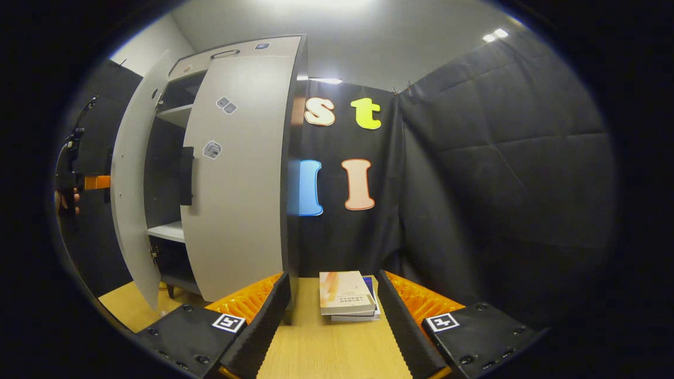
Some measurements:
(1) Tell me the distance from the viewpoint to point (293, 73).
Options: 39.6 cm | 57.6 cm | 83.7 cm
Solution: 39.6 cm
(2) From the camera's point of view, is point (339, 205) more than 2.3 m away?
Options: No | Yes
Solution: No
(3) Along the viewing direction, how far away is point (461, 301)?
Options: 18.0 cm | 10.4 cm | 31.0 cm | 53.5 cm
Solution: 53.5 cm
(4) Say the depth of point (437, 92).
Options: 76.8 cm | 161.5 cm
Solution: 76.8 cm
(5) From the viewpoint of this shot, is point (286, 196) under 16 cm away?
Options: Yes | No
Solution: No
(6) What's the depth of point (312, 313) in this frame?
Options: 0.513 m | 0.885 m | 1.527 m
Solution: 0.513 m
